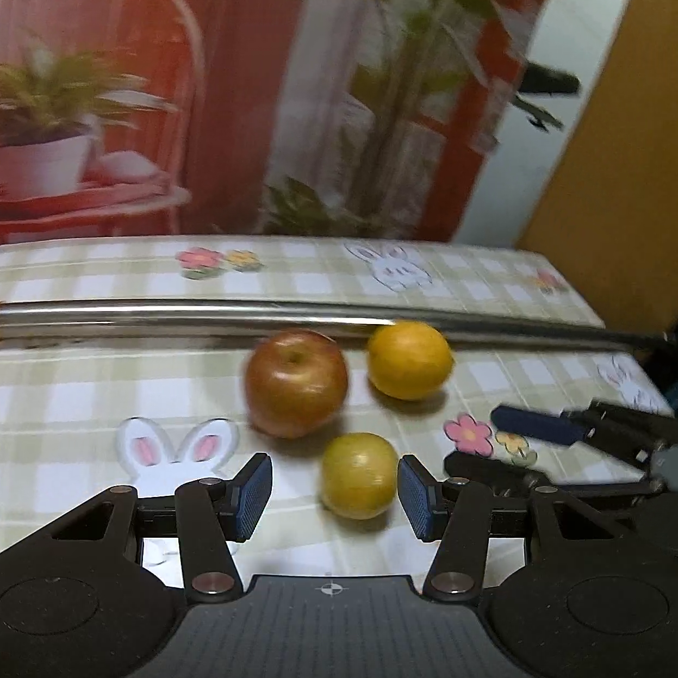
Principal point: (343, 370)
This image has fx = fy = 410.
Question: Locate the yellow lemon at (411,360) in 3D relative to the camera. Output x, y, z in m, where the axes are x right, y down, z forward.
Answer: [0.051, -0.004, 0.265]

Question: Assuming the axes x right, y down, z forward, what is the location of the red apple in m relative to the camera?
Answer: [-0.020, 0.006, 0.218]

